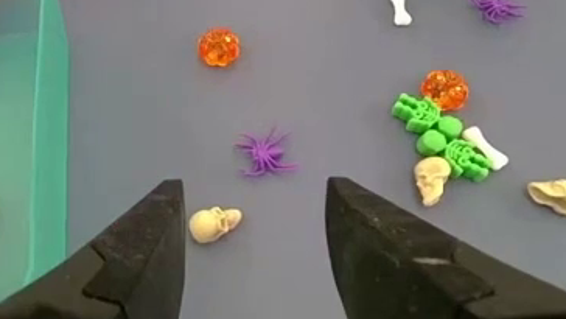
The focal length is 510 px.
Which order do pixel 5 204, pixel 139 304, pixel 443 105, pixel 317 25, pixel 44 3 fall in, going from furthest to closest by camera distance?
pixel 317 25, pixel 443 105, pixel 5 204, pixel 44 3, pixel 139 304

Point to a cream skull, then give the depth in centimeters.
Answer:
(213, 223), 23.4 centimeters

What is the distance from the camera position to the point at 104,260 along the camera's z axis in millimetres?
67

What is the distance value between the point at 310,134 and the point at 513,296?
0.209 meters

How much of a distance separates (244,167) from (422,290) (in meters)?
0.193

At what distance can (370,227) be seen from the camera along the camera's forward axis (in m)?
0.087

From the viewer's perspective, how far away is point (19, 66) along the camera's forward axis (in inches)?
10.73

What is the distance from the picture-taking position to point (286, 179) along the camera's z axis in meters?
0.261

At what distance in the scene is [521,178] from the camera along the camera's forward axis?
27.4 centimetres

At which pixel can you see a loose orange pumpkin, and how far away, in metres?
(220, 47), 0.285 metres

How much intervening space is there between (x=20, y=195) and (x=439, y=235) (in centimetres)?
22.1

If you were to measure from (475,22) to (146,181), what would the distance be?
0.215 metres

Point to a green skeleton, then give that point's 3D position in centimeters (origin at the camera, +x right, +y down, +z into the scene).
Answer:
(440, 137), at (7.8, -1.1, 26.8)

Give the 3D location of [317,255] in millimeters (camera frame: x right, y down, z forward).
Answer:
(15, 45, 245)

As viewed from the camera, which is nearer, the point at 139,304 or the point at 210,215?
the point at 139,304

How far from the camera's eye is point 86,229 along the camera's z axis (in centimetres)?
23.8

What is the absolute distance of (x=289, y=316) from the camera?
0.762 feet

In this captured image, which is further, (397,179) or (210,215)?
(397,179)

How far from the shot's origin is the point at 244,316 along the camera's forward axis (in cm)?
23.0

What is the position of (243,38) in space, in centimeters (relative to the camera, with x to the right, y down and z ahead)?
(-2.4, -7.2, 29.7)
